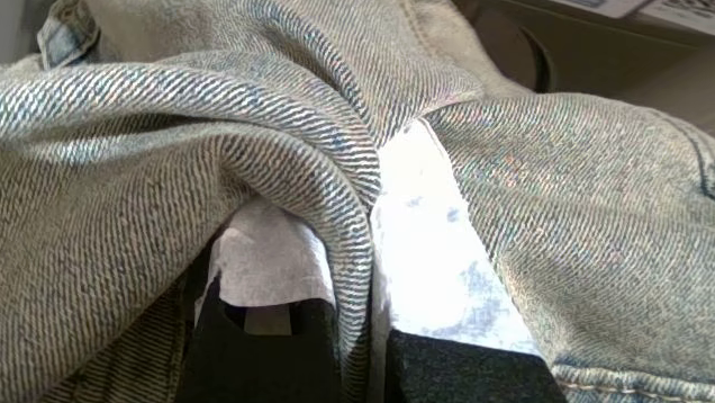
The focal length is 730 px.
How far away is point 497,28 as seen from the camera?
673 mm

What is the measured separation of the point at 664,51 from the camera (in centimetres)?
74.2

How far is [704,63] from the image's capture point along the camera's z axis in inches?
30.63

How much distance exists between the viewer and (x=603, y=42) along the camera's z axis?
0.699 m

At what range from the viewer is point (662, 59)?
758 millimetres
